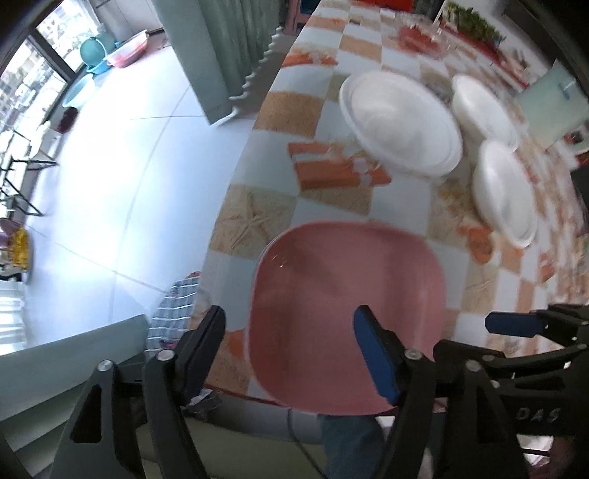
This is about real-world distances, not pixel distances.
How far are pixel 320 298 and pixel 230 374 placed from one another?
11.0cm

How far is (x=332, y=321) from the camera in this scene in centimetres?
18.1

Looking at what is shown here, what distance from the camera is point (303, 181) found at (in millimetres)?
204

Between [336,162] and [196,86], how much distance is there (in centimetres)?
71.9

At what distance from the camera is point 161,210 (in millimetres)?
778

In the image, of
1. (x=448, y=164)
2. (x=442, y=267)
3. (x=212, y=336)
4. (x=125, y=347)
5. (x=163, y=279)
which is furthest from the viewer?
(x=163, y=279)

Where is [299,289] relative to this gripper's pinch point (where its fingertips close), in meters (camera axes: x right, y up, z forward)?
(0.008, 0.004, 0.051)

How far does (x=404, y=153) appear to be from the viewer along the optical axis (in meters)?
0.21

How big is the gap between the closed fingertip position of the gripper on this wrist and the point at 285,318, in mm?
53

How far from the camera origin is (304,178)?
8.04 inches

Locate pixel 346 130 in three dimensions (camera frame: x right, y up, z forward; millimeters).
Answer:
(60, 127, 211)

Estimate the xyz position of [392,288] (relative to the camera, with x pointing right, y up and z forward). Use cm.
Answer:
(9.2, -3.3, 18.5)

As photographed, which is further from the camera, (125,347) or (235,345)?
(125,347)

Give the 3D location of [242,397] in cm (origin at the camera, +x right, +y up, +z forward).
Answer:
(-4.5, -14.1, 18.1)

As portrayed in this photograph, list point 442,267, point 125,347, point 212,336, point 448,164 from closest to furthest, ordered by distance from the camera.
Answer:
point 212,336 < point 448,164 < point 442,267 < point 125,347

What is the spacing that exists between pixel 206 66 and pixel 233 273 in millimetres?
749

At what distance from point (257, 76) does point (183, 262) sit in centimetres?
92.6

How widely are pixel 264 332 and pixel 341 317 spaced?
66 millimetres

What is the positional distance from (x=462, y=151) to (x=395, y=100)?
11.4 centimetres

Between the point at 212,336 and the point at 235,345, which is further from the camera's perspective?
the point at 235,345

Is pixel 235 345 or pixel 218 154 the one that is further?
pixel 218 154

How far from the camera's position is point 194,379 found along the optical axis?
2.53 inches

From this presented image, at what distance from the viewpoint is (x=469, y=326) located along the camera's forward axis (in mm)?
190

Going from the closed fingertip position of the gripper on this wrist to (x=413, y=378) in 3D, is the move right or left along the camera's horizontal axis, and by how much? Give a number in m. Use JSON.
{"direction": "right", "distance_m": 0.039}

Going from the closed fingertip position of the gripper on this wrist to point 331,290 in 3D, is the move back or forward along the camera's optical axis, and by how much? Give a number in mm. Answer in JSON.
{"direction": "forward", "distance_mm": 53}

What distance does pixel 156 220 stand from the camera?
2.536 ft

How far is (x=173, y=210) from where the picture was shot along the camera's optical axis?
77.8 centimetres
